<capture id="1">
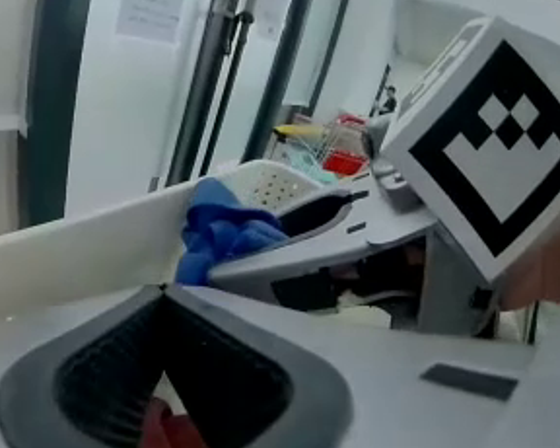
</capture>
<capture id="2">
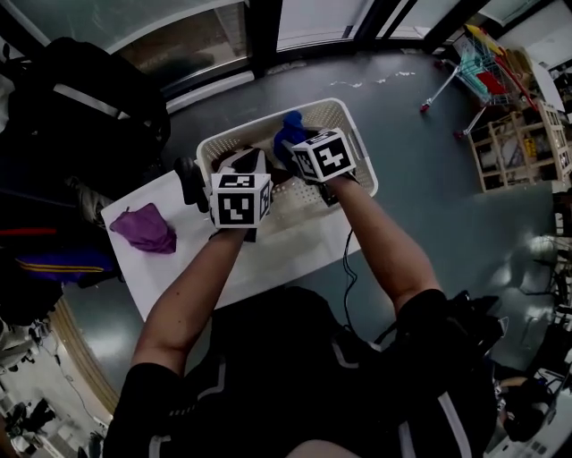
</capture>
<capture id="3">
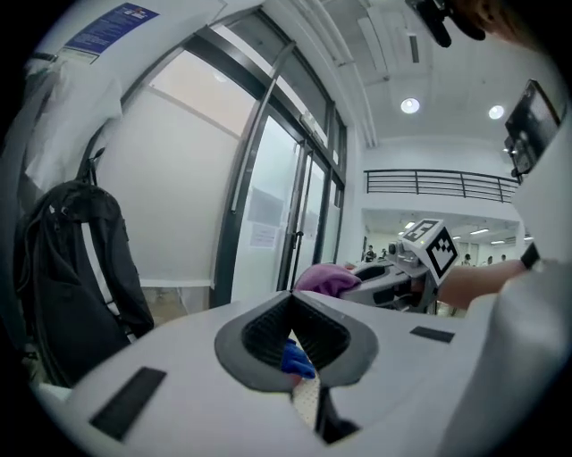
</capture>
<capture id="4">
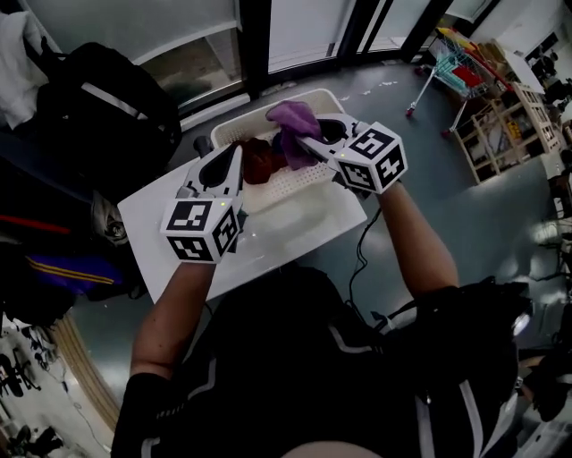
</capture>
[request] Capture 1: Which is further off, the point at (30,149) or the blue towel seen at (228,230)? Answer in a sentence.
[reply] Of the point at (30,149) and the blue towel seen at (228,230), the camera is farther from the point at (30,149).
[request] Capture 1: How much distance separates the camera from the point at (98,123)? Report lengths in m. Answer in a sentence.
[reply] The camera sees the point at (98,123) at a depth of 0.859 m.
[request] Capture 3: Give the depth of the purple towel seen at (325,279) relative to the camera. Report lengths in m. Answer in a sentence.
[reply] The range from the camera to the purple towel seen at (325,279) is 0.161 m.
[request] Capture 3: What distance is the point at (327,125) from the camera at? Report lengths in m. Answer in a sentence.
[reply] Measured from the camera, the point at (327,125) is 2.334 m away.
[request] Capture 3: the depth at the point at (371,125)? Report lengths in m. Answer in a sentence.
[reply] Looking through the camera, the point at (371,125) is about 3.066 m away.
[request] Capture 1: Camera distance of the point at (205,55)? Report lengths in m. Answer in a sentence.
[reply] The point at (205,55) appears at a camera distance of 1.147 m.
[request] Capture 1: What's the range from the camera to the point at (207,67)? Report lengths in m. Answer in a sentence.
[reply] The point at (207,67) has a depth from the camera of 1.183 m.
